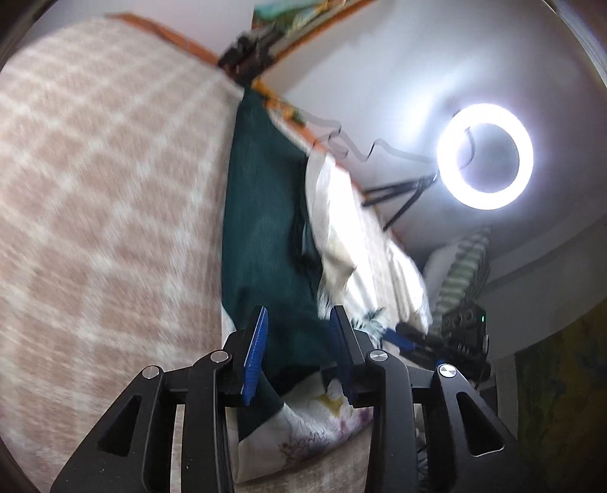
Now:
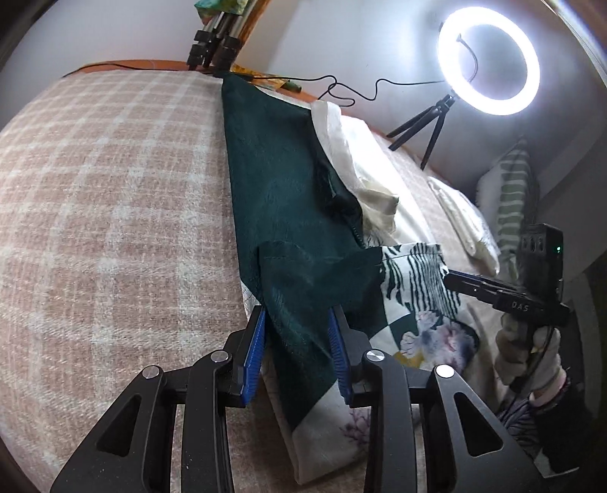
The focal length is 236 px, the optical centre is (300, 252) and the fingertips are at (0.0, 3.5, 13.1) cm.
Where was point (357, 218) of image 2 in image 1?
[317, 274]
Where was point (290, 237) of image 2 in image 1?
[261, 279]
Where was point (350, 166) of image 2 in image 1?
[325, 226]
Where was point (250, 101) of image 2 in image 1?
[259, 127]
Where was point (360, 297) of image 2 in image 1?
[303, 344]
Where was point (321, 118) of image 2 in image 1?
[315, 170]
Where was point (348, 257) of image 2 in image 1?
[301, 308]
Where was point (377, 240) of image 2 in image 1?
[330, 295]
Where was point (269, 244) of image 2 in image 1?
[244, 282]
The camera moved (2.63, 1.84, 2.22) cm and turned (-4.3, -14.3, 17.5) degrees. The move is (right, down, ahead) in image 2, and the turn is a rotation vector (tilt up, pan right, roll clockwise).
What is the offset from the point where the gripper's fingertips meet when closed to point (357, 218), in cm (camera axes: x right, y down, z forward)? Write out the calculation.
In image 1: (317, 274)
Lens distortion: too large to triangulate
Depth by eye: about 19.6 cm
Right of the camera: about 4.9 cm
Down from the camera: about -2.9 cm
From the fingertips = (right, down, depth) - fingertips = (4.9, -2.9, 19.6) - (0.0, 3.5, 13.1) = (4.9, -6.4, 6.5) cm
Between the fingers? no
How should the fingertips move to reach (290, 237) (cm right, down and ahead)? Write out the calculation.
In image 1: (261, 279)
Lens distortion: small
With the camera's turn undone = (261, 279) rotated by (4.3, 14.3, -17.5) degrees = (327, 263)
Shift in x = 327 - 290 = 37 px
Pixels from centre = 327 - 300 = 27 px
Depth = (focal length * move right - pixels from centre * move ahead) / shift = (236 * 2.63 - 27 * 2.22) / 37 = (620.68 - 59.94) / 37 = 560.74 / 37 = 15.2 cm
Right of the camera = (x - centre x) * depth / focal length = (290 - 300) * 15.2 / 236 = -0.6 cm
Down from the camera = (y - centre y) * depth / focal length = (237 - 252) * 15.2 / 236 = -1.0 cm
From the fingertips = (right, down, depth) - fingertips = (-0.6, -1.0, 15.2) - (0.0, 3.5, 13.1) = (-0.6, -4.5, 2.1) cm
Between the fingers? no
